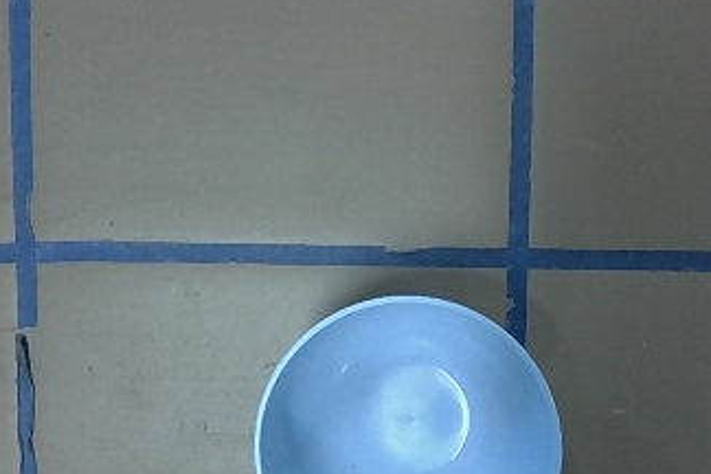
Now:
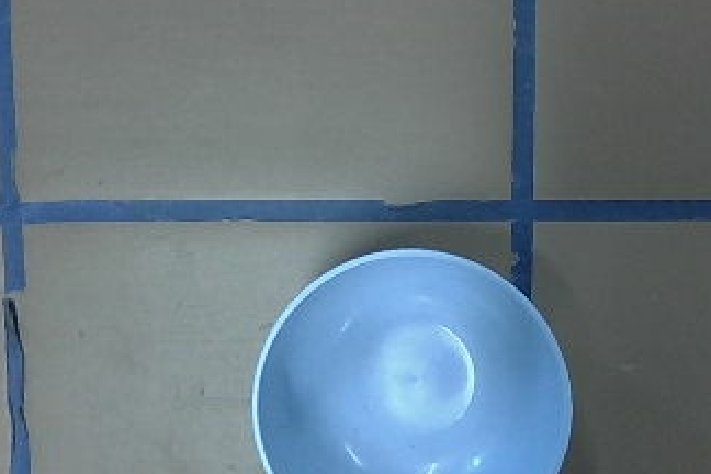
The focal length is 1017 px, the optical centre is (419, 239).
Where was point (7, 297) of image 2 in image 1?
[20, 333]
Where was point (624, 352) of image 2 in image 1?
[614, 396]
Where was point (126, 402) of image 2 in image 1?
[131, 436]
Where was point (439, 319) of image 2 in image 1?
[437, 362]
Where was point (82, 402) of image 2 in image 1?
[89, 435]
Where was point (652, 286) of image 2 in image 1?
[642, 333]
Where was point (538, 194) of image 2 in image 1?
[534, 242]
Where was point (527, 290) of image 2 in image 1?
[521, 336]
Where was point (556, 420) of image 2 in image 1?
[547, 462]
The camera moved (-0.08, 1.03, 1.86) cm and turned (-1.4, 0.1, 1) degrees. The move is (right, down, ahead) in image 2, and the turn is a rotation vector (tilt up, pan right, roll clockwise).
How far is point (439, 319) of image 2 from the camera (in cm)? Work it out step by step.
Match in image 1: (437, 362)
Lens distortion: small
Without the rotation = (437, 362) rotated by (1.4, -0.1, -1) degrees = (437, 337)
Parallax in y = 337 - 319 = 18 px
Pixels from centre = 337 - 239 = 98 px
Depth = (focal length * move down - pixels from centre * move ahead) / parallax = (1017 * 1.03 - 98 * 1.86) / 18 = (1047.51 - 182.28) / 18 = 865.23 / 18 = 48.1 cm
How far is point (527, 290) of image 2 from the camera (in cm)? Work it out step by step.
Match in image 1: (521, 336)
Lens distortion: small
Without the rotation = (521, 336) rotated by (1.4, -0.1, -1) degrees = (520, 309)
Parallax in y = 309 - 290 = 19 px
Pixels from centre = 309 - 239 = 70 px
Depth = (focal length * move down - pixels from centre * move ahead) / parallax = (1017 * 1.03 - 70 * 1.86) / 19 = (1047.51 - 130.2) / 19 = 917.31 / 19 = 48.3 cm
